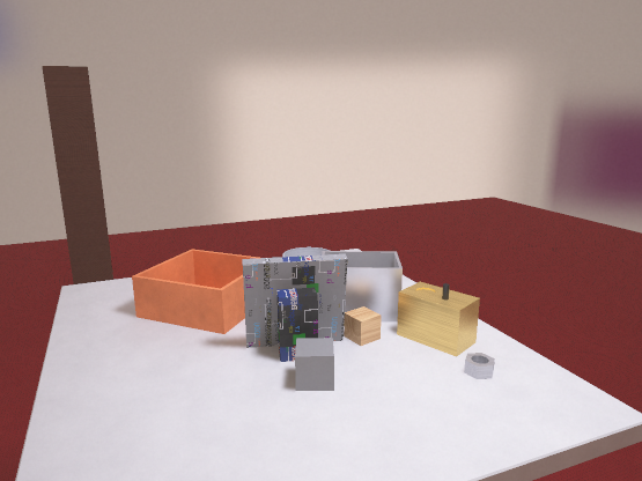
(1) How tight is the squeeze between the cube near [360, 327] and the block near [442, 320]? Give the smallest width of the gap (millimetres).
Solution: 33
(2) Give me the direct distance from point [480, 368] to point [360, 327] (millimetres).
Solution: 190
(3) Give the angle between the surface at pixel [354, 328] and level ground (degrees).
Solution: 90
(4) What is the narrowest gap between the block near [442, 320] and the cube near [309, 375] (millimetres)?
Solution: 161
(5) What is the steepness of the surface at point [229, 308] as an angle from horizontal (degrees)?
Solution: 90
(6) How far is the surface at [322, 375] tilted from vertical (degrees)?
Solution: 0
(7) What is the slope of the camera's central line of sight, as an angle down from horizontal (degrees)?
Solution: 16
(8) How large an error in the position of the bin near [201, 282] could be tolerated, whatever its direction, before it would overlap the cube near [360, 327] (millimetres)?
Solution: 192
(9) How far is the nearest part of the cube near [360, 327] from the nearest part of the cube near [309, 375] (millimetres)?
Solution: 89
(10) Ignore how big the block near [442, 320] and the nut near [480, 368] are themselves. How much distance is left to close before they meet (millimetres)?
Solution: 27
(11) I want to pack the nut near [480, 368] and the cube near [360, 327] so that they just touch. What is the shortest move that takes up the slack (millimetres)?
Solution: 145
